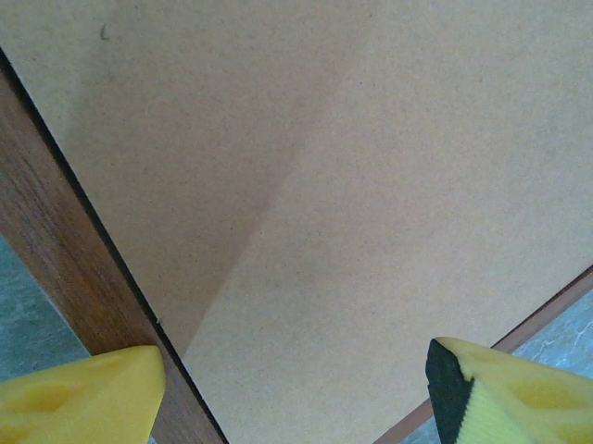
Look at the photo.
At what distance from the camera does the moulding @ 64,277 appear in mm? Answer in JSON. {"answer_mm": 77}
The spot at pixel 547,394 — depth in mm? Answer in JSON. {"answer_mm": 69}
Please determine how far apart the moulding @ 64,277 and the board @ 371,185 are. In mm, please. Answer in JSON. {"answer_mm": 83}
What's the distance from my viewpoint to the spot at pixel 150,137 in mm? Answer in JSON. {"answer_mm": 77}
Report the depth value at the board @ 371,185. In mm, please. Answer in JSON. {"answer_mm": 111}
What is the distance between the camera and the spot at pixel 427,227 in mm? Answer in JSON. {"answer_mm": 130}
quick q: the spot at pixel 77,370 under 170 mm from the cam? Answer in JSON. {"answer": true}
